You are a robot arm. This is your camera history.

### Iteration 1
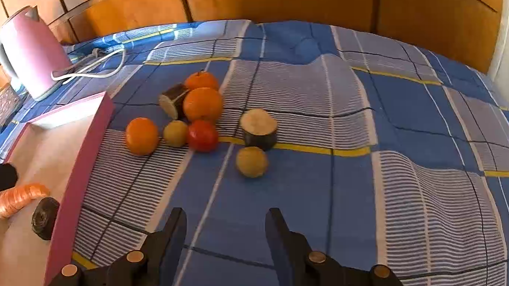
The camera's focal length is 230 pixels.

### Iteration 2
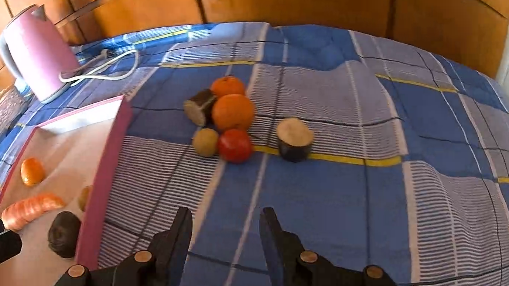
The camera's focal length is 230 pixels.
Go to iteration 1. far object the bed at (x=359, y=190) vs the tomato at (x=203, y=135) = tomato
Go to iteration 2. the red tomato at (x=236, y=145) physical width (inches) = 1.2
